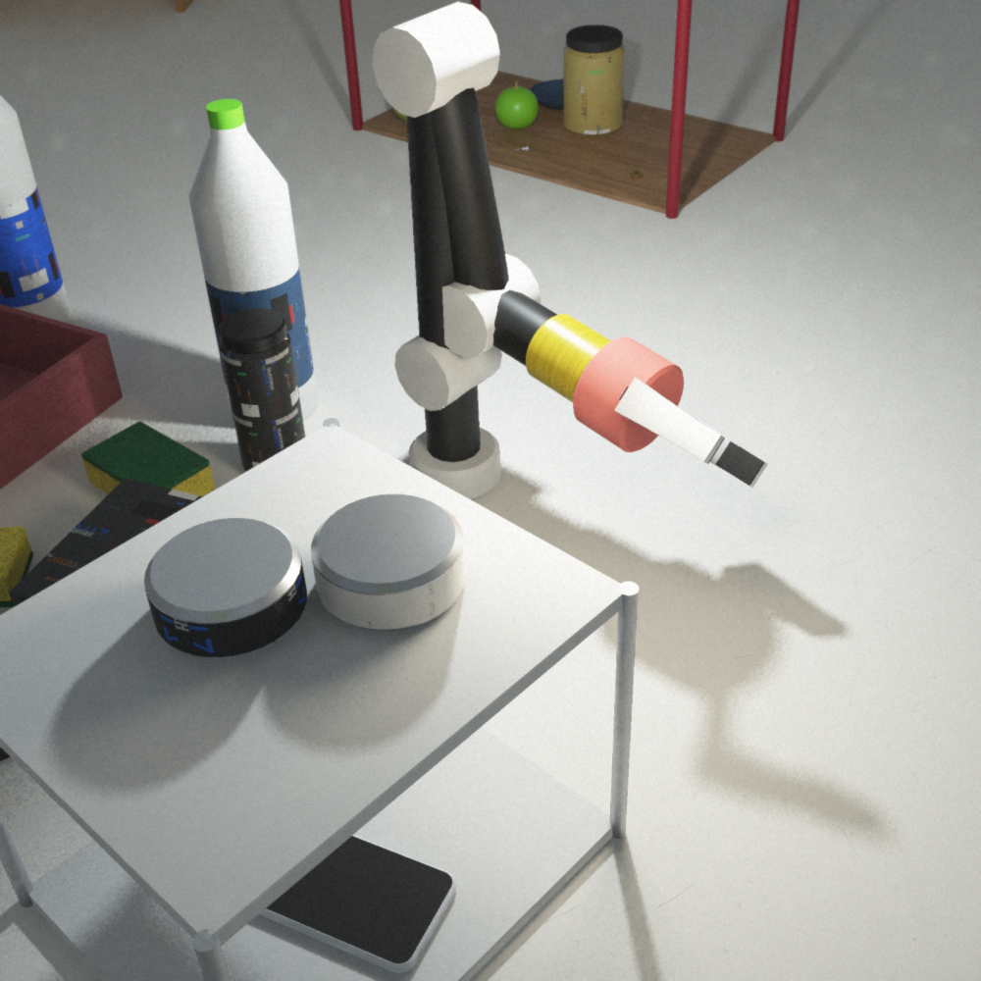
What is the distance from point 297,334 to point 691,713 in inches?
20.72

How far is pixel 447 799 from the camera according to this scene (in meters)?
0.851

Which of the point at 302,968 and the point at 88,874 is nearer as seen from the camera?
the point at 302,968

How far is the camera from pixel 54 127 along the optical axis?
1.877m

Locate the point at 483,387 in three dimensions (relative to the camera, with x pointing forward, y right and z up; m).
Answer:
(1.275, -0.008, 0.106)

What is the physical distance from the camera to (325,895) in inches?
30.90

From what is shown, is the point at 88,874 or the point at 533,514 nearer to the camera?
the point at 88,874

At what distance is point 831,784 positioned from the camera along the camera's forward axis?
0.864 m

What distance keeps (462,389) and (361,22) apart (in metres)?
1.399

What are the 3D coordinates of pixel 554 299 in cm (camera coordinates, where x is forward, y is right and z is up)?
(141.2, 7.3, 21.6)

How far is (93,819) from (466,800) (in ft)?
1.040

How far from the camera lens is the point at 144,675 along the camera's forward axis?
2.171 ft

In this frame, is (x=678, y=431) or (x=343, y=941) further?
(x=678, y=431)

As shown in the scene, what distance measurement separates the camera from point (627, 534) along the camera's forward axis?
108.3 cm

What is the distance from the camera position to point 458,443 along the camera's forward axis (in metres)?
1.104

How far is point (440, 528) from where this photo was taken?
695mm

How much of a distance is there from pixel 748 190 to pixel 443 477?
741 mm
